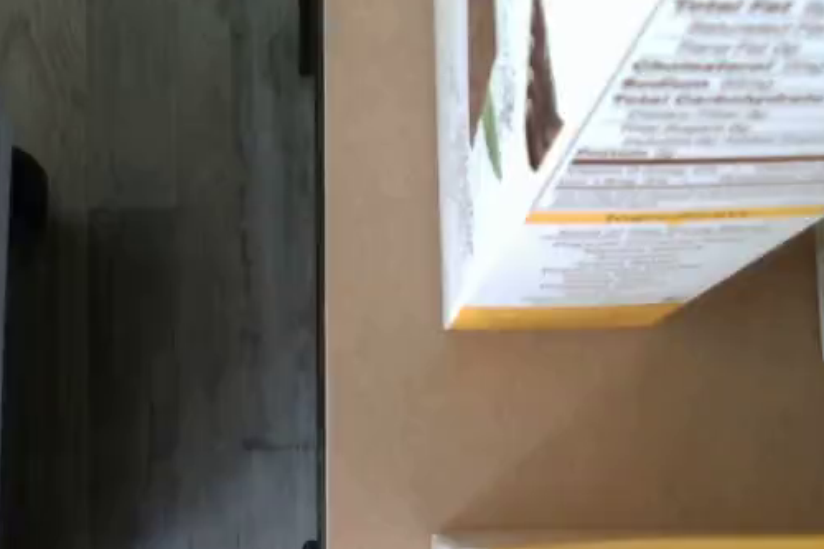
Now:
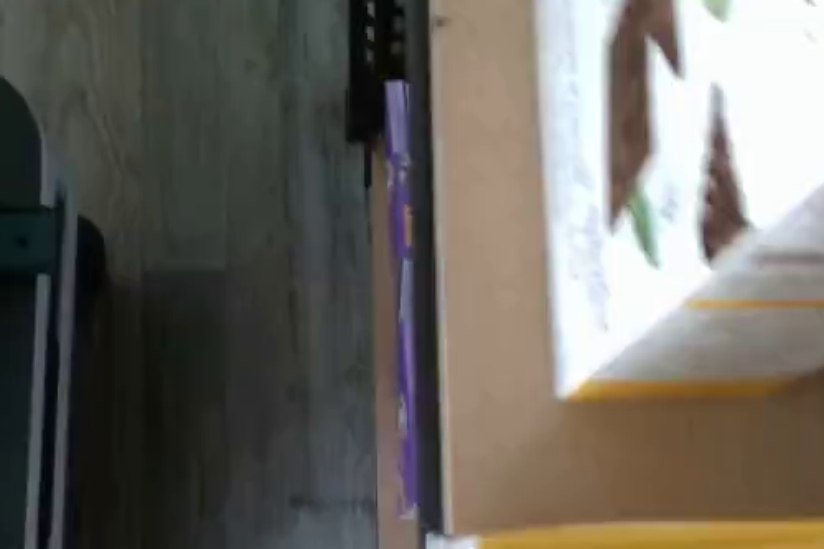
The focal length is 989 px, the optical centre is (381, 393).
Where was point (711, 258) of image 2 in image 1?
[536, 164]
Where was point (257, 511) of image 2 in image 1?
[208, 454]
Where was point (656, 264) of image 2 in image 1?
[499, 176]
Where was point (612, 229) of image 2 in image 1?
[472, 142]
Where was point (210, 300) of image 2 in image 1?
[159, 239]
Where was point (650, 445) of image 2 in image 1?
[539, 377]
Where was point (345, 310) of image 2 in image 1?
[298, 250]
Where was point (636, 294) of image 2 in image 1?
[490, 209]
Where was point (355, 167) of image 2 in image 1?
[307, 102]
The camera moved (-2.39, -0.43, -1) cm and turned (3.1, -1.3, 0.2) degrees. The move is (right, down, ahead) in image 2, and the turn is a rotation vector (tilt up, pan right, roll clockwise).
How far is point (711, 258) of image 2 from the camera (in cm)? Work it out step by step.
In image 1: (536, 164)
Lens distortion: small
Without the rotation = (536, 164) rotated by (-3.1, 1.3, -0.2) degrees = (557, 218)
Parallax in x = 557 - 711 = -154 px
Pixels from centre = 557 - 381 = 176 px
Depth = (focal length · move right - pixels from centre · move ahead) / parallax = (989 · (-2.39) - 176 · (-1)) / (-154) = (-2363.71 - (-176)) / (-154) = -2187.71 / (-154) = 14.2 cm
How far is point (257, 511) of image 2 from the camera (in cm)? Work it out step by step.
In image 1: (208, 454)
Lens distortion: small
Without the rotation = (208, 454) rotated by (-3.1, 1.3, -0.2) degrees = (231, 508)
Parallax in x = 231 - 257 = -26 px
Pixels from centre = 231 - 381 = -150 px
Depth = (focal length · move right - pixels from centre · move ahead) / parallax = (989 · (-2.39) - (-150) · (-1)) / (-26) = (-2363.71 - 150) / (-26) = -2513.71 / (-26) = 96.7 cm
